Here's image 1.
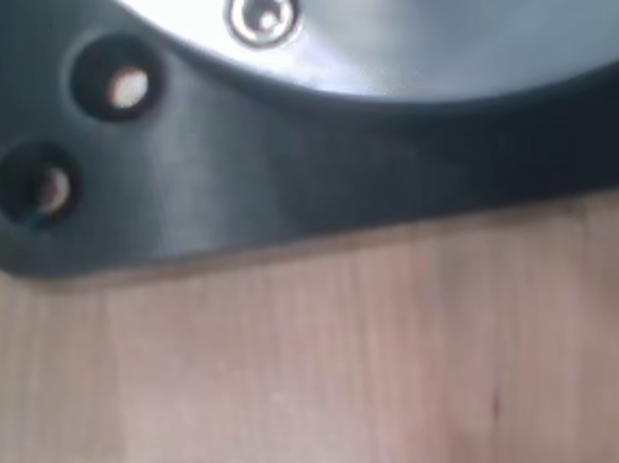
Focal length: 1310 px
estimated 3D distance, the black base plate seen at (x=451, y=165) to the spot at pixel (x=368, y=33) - 19 mm
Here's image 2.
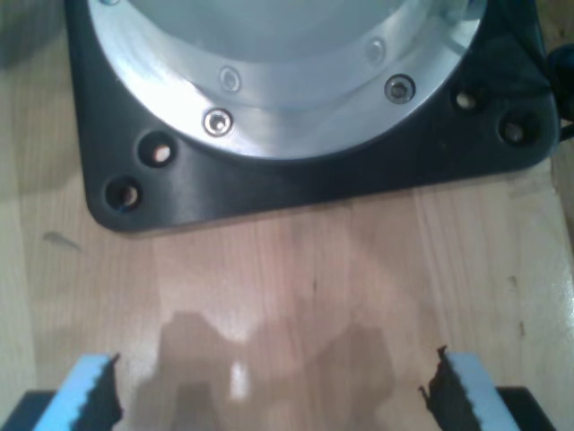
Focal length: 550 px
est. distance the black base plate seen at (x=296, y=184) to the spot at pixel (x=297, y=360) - 54 mm
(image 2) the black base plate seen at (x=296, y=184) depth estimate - 158 mm
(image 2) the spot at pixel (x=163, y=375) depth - 172 mm
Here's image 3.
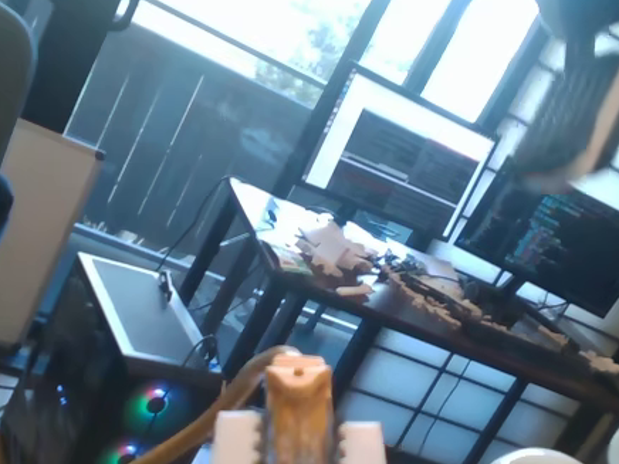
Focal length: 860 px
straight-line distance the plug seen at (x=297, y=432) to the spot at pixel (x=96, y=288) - 1850 mm
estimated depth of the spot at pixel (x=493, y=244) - 2515 mm
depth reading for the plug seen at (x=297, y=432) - 128 mm
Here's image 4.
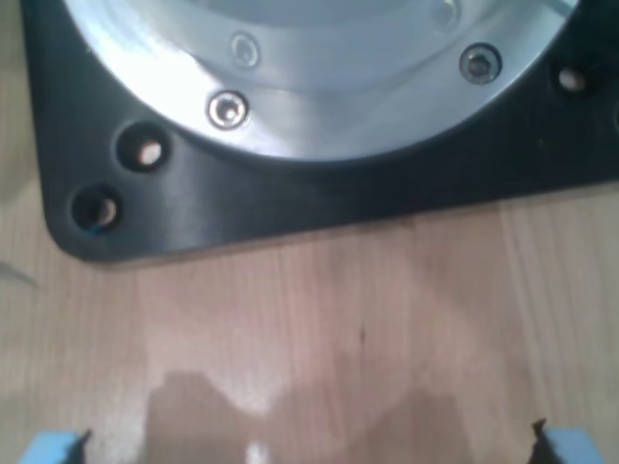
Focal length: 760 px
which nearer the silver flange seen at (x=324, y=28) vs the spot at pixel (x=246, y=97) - the silver flange seen at (x=324, y=28)
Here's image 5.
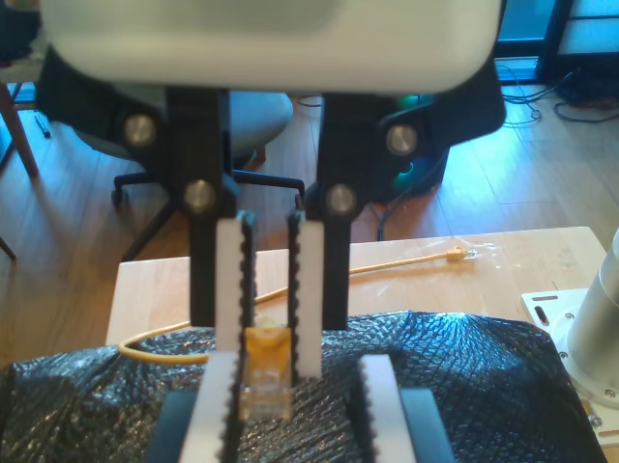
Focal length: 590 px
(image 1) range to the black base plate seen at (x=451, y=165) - 158 mm
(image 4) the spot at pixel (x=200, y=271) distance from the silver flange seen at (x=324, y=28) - 83 mm
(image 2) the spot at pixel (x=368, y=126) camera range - 152 mm
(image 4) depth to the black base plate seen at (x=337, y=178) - 158 mm
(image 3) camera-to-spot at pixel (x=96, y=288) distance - 1916 mm
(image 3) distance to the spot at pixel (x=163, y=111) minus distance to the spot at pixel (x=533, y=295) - 453 mm
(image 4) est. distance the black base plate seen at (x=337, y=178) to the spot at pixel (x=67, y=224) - 63 mm
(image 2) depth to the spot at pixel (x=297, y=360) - 168 mm
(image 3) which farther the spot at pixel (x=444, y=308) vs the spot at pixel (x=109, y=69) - the spot at pixel (x=109, y=69)
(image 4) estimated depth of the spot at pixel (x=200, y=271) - 175 mm
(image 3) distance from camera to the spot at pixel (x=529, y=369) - 2168 mm
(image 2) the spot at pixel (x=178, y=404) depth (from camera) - 170 mm
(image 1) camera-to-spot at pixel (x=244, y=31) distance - 159 mm
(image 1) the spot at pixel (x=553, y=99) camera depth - 154 mm
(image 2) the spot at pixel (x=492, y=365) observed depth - 163 mm
